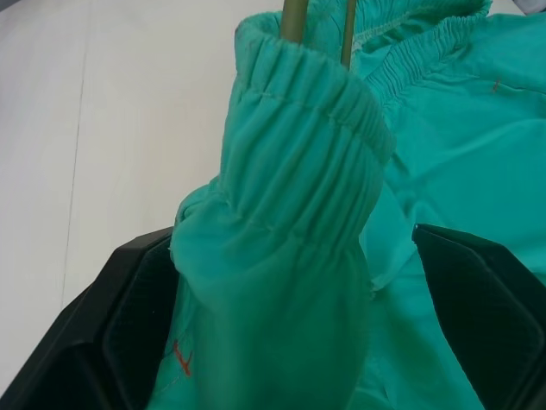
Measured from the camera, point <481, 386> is 2.8 in away.
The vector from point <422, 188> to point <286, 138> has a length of 4.1 in.
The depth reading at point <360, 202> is 2.9 in.
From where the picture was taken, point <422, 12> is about 7.1 in away.
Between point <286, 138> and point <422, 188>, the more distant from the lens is point <422, 188>.
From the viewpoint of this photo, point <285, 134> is 2.5 in away.
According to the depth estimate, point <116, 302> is 2.5 in from the camera.
